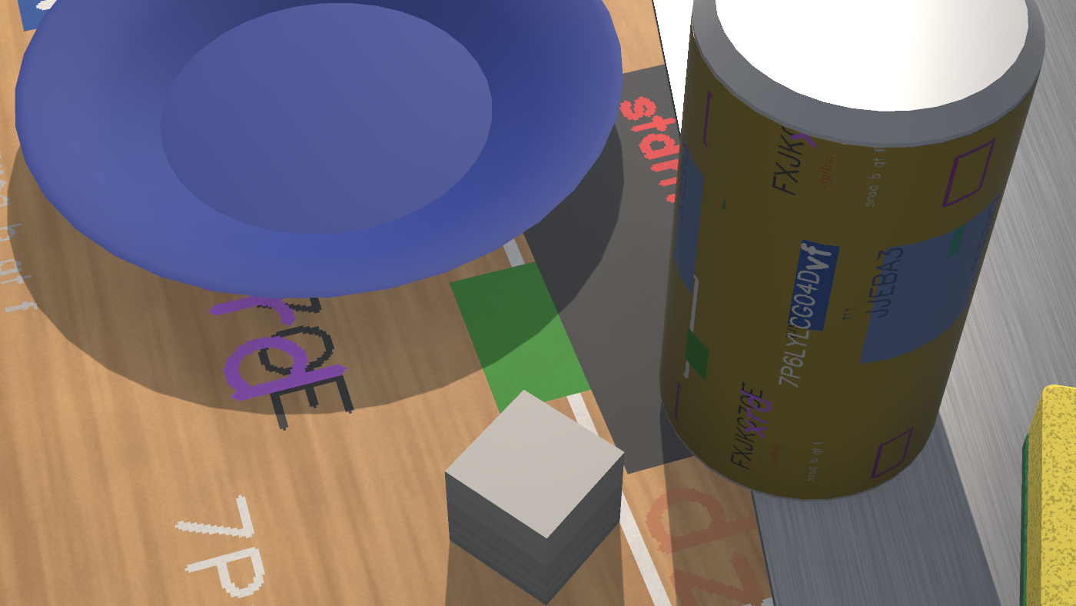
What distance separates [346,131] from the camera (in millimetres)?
473

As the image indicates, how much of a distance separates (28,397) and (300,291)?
71 millimetres

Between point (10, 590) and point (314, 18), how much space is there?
194 millimetres

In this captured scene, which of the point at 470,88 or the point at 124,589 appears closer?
the point at 124,589

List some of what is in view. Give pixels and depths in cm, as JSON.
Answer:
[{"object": "can", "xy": [834, 228], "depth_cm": 32.4}]

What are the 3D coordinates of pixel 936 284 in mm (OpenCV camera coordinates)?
(78, -4, 342)

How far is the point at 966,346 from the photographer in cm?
42.8

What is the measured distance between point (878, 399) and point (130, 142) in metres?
0.215

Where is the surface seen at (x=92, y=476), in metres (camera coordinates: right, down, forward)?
(-0.104, 0.040, 0.406)

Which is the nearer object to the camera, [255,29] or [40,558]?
[40,558]

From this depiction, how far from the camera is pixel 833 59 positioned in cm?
31.4

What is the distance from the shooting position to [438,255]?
42.6 cm

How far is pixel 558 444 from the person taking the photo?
37.8 cm

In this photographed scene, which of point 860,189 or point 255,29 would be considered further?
point 255,29

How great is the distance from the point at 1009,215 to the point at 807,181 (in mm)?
157

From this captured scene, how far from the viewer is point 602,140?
0.448m

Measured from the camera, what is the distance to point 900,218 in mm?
321

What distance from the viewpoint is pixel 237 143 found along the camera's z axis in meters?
0.470
